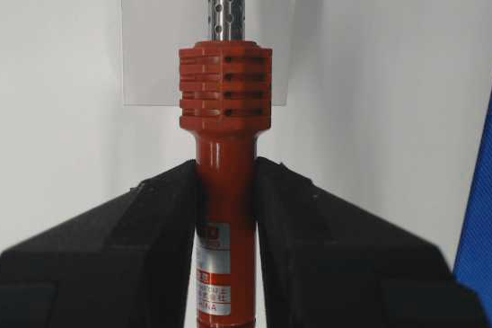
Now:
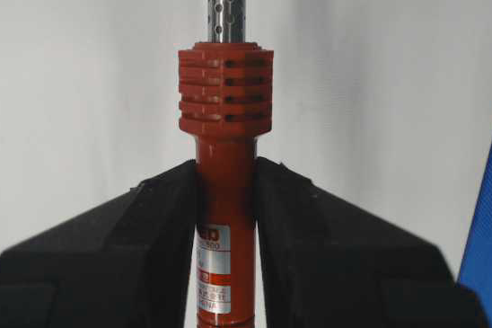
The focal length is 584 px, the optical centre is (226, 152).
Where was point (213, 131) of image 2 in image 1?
moved
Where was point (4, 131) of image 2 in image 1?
hidden
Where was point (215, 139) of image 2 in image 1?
moved
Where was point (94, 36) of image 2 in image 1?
hidden
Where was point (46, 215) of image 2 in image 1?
out of view
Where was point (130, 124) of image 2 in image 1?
hidden
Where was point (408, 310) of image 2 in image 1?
on the gripper
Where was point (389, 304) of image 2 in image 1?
on the gripper
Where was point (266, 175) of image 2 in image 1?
on the gripper
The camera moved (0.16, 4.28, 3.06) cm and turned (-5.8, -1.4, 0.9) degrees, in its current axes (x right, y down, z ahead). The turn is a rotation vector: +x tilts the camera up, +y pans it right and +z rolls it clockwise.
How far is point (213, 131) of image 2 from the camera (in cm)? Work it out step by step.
In image 1: it moved, so can't triangulate
Estimated depth ≈ 14.6 cm
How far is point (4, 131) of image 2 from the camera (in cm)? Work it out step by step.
In image 1: hidden, so can't triangulate
Estimated depth ≈ 21.3 cm
